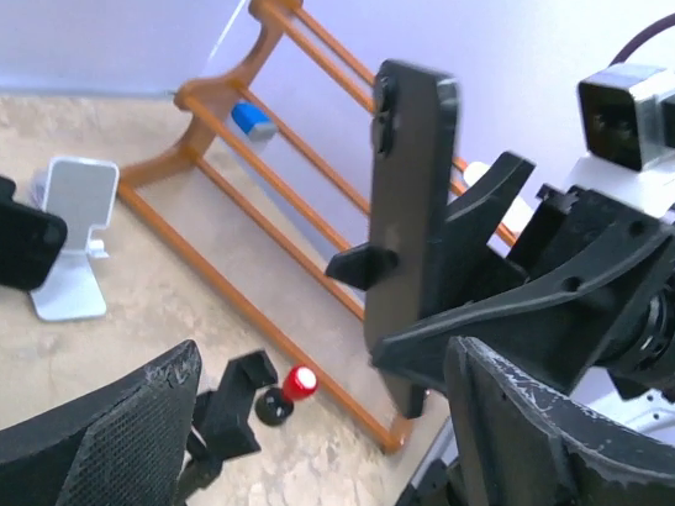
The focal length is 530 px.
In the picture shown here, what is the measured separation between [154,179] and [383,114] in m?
0.589

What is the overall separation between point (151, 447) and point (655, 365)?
0.254 m

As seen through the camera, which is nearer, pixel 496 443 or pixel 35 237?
pixel 496 443

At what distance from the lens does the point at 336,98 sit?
88.6cm

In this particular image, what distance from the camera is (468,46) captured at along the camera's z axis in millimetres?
767

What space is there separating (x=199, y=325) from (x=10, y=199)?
0.248 m

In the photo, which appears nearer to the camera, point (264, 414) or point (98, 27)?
point (264, 414)

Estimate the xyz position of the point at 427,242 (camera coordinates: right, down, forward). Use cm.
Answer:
(3.3, -0.4, 19.4)

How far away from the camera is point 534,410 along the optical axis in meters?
0.091

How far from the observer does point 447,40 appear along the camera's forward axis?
0.779 meters

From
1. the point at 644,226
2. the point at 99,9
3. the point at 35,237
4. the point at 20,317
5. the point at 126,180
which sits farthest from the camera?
the point at 99,9

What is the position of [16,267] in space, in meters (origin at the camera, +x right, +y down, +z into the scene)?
(-0.273, 0.012, 0.461)

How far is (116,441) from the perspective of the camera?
0.096 meters

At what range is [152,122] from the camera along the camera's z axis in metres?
0.848

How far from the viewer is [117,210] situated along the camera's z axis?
0.669 meters

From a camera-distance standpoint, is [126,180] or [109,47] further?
[109,47]

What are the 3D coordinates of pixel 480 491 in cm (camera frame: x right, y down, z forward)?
(3.4, 5.7, 12.4)

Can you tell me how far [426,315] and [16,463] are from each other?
0.157m

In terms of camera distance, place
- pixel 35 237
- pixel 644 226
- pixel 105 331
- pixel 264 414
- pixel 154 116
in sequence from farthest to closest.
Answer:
pixel 154 116, pixel 264 414, pixel 105 331, pixel 35 237, pixel 644 226

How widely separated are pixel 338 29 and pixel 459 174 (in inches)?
14.20

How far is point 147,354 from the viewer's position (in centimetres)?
55.7

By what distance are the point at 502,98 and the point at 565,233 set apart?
0.575 m

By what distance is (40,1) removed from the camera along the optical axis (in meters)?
0.655
